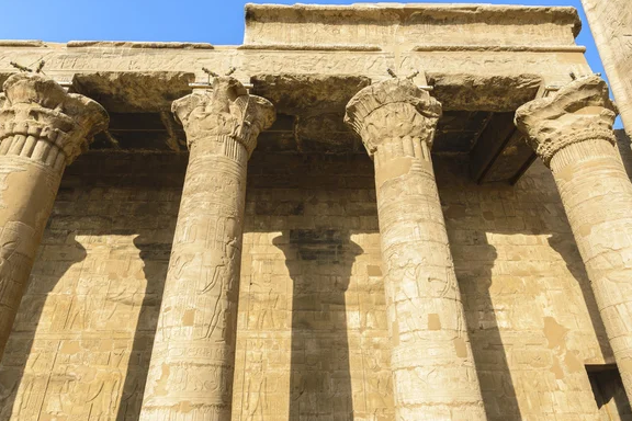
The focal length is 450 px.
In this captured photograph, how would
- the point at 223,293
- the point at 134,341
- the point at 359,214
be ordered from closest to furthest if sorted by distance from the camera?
the point at 223,293 → the point at 134,341 → the point at 359,214

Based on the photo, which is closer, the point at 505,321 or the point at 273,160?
the point at 505,321

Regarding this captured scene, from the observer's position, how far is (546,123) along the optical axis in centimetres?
751

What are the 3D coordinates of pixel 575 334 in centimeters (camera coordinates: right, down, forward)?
(507, 243, 887)

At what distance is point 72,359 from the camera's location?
27.7 ft

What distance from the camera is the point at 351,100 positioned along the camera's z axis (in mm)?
7685

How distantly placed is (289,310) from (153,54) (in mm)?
5464

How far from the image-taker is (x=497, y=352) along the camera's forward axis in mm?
8681

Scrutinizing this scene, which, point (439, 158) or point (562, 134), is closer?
point (562, 134)

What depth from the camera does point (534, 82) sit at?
8075 millimetres

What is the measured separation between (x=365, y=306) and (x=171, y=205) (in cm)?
494

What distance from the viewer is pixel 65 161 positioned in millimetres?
7393

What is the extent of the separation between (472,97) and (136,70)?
6.03 metres

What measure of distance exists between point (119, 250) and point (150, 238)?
2.30ft

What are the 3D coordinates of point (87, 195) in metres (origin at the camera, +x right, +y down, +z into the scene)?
(-5.32, -0.35, 10.43)

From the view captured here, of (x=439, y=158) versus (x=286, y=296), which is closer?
(x=286, y=296)

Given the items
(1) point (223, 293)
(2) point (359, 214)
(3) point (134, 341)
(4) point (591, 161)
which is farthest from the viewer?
(2) point (359, 214)

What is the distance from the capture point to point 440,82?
8.03 meters

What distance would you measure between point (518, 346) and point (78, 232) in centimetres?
948

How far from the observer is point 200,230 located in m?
6.00

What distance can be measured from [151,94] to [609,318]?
26.1 feet

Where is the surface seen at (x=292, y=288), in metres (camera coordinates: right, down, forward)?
(-0.49, 1.61, 9.26)

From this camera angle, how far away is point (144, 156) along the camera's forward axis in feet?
35.8
